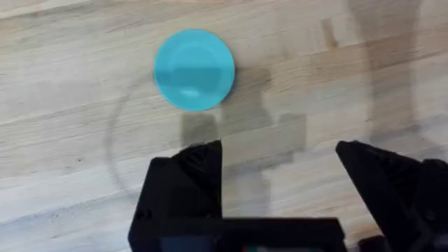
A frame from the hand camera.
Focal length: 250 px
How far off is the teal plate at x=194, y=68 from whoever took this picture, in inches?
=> The camera is 14.6 inches from the teal plate at x=194, y=68.
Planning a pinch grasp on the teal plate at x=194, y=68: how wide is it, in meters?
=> I'd say 0.117 meters.
